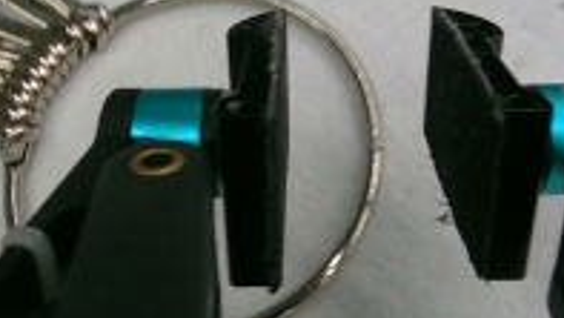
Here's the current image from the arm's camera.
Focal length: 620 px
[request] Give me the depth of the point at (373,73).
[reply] 14.7 centimetres
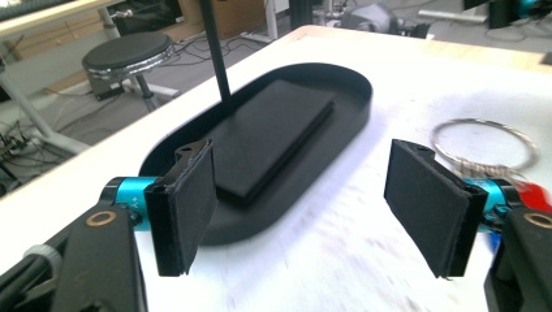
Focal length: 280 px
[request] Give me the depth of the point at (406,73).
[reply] 40.7 centimetres
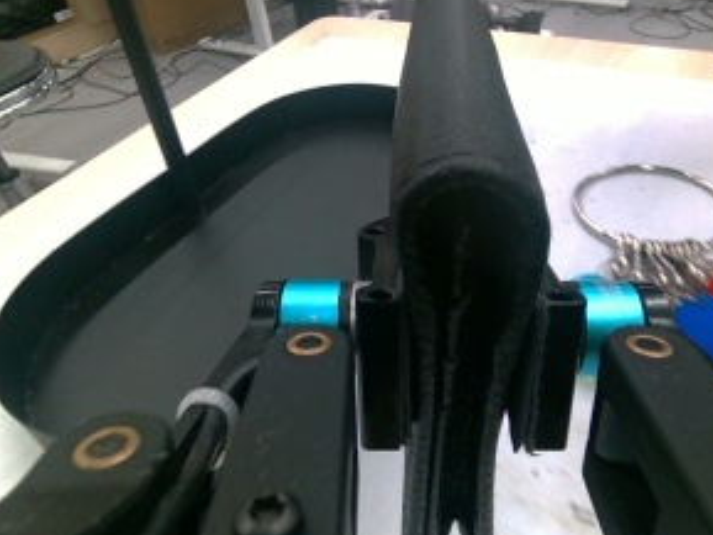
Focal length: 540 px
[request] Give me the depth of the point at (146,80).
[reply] 28.3 centimetres
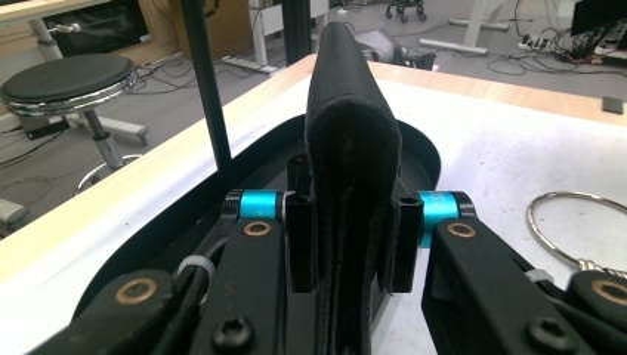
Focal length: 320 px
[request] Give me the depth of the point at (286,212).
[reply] 8.5 centimetres
